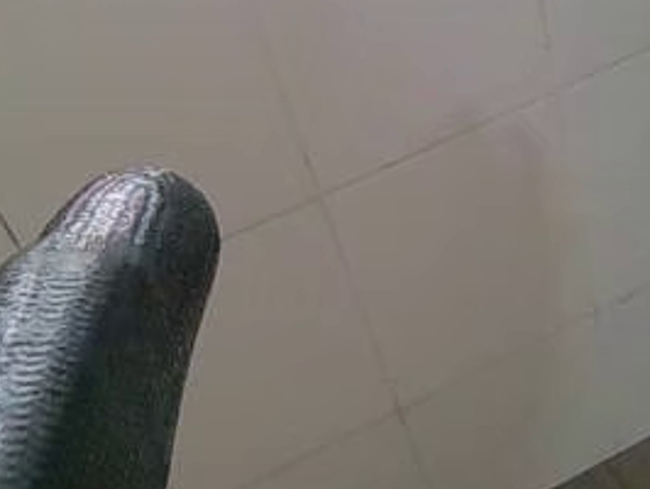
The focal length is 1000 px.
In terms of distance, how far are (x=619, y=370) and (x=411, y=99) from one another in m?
0.399

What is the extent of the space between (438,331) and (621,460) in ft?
0.918

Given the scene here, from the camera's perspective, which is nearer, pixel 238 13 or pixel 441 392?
pixel 238 13

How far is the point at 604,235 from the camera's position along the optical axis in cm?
82.9

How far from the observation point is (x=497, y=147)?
2.416 ft

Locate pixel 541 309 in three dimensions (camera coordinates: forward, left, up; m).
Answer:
(0.855, -0.186, -0.055)

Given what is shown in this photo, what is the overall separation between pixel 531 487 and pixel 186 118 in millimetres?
562

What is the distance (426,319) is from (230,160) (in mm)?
240

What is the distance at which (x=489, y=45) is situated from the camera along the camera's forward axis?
676 millimetres

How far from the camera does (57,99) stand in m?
0.604

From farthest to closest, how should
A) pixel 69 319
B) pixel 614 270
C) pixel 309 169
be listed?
pixel 614 270 → pixel 309 169 → pixel 69 319

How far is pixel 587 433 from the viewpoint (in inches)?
38.59

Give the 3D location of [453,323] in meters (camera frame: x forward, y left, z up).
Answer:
(0.834, -0.107, -0.064)

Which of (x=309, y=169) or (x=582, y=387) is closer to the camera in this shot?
(x=309, y=169)

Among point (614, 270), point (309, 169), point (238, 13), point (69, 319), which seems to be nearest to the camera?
point (69, 319)

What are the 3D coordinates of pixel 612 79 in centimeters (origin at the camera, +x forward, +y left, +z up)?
(73.0, -21.7, 12.4)

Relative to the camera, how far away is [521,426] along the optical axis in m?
0.939

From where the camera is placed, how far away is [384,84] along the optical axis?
2.195 ft

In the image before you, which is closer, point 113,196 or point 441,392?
point 113,196

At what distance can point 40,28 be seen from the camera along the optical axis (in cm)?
57.4

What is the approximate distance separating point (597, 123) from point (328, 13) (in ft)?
0.825

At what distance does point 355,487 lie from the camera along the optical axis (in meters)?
0.916

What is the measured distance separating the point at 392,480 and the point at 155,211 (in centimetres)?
86.5
